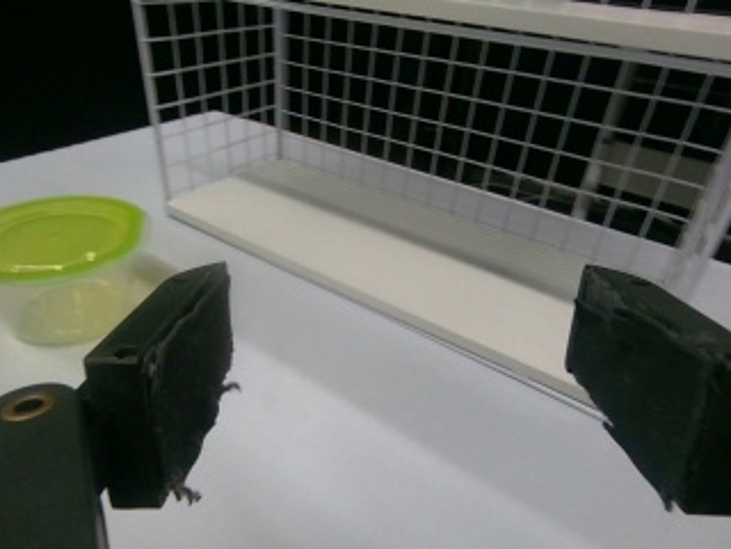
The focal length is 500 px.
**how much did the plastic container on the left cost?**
can't tell from the photo

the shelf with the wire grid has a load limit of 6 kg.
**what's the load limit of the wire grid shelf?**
its load limit is 6 kg.

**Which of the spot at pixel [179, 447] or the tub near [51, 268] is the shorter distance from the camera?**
the spot at pixel [179, 447]

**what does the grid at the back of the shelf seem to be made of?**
it looks like metal wire.

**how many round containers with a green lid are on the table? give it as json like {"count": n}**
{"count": 1}

